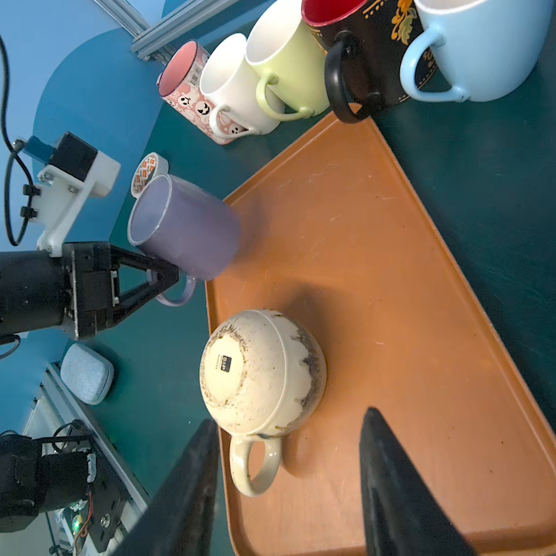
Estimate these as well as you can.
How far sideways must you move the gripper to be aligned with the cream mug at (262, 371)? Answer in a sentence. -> It comes to 0.6 cm to the left.
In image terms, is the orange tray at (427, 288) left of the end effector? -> Nope
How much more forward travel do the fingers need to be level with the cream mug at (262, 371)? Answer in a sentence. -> That'd be 10.7 cm.
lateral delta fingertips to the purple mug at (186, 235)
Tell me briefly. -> About 7.9 cm to the left, I think.
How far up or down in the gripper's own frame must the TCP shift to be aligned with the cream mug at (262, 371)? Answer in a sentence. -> The up/down offset of the cream mug at (262, 371) from the tool axis, in the gripper's frame, is 8.8 cm down.
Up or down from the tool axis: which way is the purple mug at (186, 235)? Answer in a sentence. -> In gripper coordinates, pointing straight at the purple mug at (186, 235) requires the gripper to move down.
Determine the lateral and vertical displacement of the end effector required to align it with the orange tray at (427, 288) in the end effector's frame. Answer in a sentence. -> You'd move 12.8 cm to the right and 5.1 cm down.
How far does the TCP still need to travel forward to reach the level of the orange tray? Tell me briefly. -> About 15.3 cm along the axis.
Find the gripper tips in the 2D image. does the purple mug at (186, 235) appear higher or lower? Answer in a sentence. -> The purple mug at (186, 235) is higher in the 2D image.
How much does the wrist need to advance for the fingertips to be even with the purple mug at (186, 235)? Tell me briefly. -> Approximately 21.2 cm.
